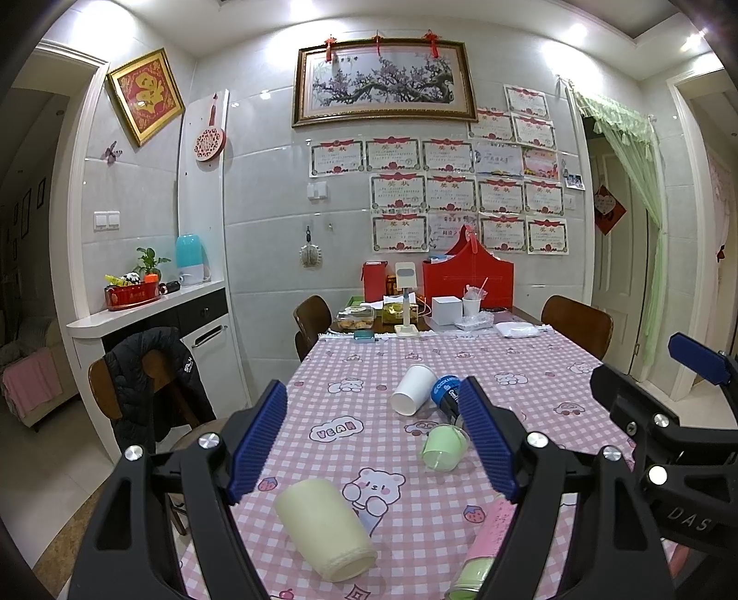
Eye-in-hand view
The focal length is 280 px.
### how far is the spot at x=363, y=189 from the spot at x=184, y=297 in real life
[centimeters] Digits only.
101.3

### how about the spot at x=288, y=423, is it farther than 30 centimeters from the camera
yes

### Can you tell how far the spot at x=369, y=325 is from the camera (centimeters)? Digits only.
102.8

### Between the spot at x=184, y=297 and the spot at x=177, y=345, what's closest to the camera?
spot at x=177, y=345

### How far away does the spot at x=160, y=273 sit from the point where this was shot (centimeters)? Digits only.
113.5

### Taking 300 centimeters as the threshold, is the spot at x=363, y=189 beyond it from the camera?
no

